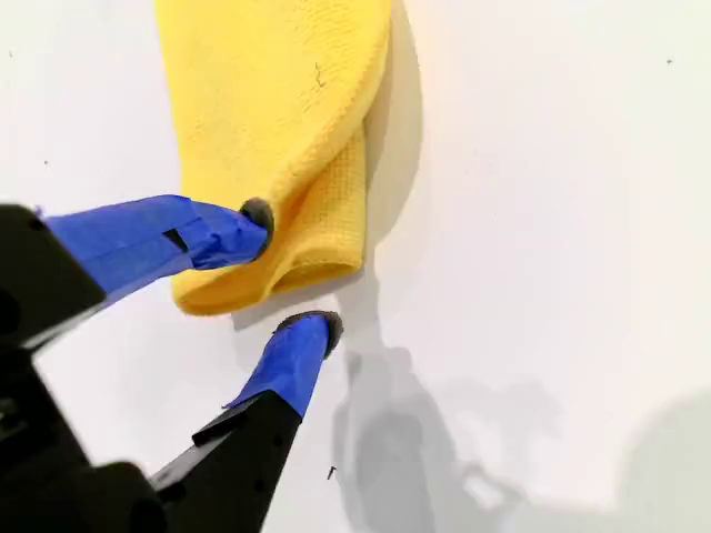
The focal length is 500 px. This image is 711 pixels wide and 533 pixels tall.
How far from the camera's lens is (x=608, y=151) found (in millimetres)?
153

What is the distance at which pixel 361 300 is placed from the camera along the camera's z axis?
200 mm

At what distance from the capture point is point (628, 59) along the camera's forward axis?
148mm

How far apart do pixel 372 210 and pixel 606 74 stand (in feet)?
0.294

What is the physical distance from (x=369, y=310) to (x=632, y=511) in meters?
0.106

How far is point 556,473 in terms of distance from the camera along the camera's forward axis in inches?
6.10

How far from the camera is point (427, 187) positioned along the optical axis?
18.7 cm

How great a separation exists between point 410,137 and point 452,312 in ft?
0.222

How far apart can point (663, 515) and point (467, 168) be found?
12.1cm

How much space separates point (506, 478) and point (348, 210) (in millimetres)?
103

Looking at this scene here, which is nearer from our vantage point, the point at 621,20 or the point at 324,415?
the point at 621,20

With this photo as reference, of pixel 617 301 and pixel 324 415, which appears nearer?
pixel 617 301

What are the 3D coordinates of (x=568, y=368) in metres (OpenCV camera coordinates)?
(0.064, 0.031, 0.154)

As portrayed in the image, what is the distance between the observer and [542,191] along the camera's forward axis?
16.4 centimetres

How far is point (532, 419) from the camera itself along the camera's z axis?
0.160 metres

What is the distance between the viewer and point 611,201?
0.151 meters

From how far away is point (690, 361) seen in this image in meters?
0.135

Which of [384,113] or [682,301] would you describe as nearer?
[682,301]

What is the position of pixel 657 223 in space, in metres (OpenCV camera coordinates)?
(0.084, -0.012, 0.142)

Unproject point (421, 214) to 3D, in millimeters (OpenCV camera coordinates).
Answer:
(23, -19, 188)

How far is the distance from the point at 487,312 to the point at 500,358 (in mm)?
16
